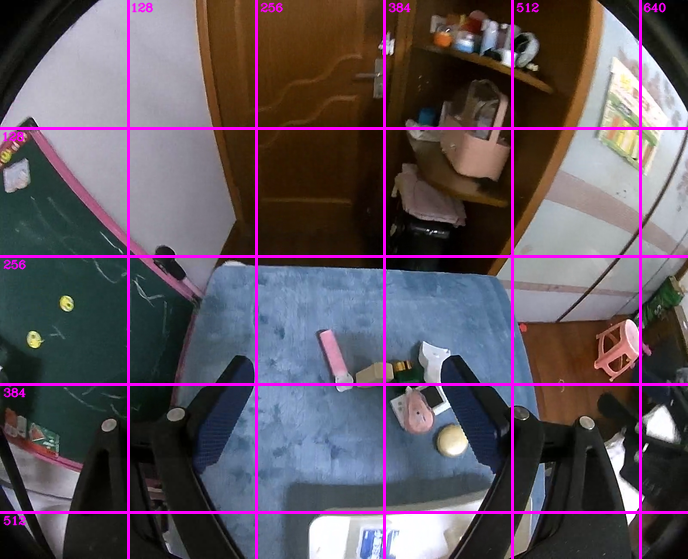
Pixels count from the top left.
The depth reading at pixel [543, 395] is 96.0 cm.
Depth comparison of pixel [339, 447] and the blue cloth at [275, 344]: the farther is the blue cloth at [275, 344].
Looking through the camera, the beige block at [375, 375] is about 35.3 cm away.
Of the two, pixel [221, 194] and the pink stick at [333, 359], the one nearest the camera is the pink stick at [333, 359].
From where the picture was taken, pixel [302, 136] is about 108.2 cm away.
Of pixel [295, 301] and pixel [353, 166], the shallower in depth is pixel [295, 301].
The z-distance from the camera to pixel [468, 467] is 31.2 cm.
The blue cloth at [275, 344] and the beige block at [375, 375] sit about 17.9 cm from each other.
